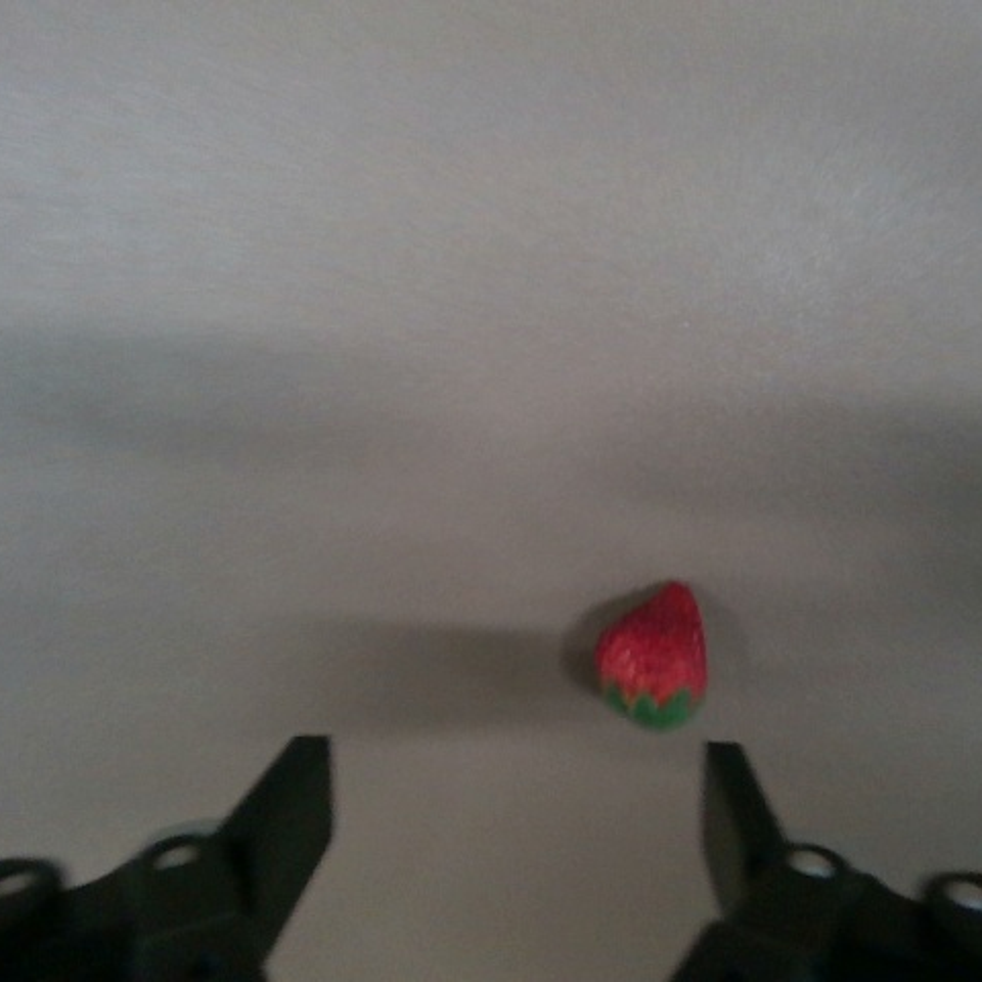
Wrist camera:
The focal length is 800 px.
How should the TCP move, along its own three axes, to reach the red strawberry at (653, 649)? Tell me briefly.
Looks like 1.3 inches right, 0.8 inches up and 1.8 inches forward.
